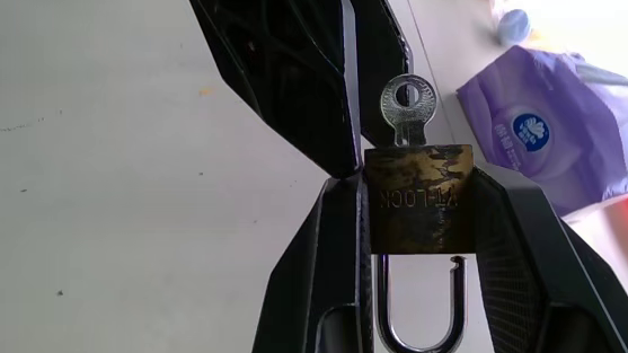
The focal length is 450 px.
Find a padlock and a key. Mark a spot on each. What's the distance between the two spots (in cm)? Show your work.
Padlock: at (418, 199), depth: about 9.3 cm
Key: at (405, 109), depth: about 9.8 cm
Difference in the image plane: about 1.9 cm
Depth difference = 9.8 - 9.3 = 0.5 cm
Distance = sqrt(difference in the image plane^2 + depth difference^2) = sqrt(1.9^2 + 0.5^2) = 2.0 cm
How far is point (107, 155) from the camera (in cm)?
18.2
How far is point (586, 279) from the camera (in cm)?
6.2
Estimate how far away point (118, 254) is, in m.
0.170
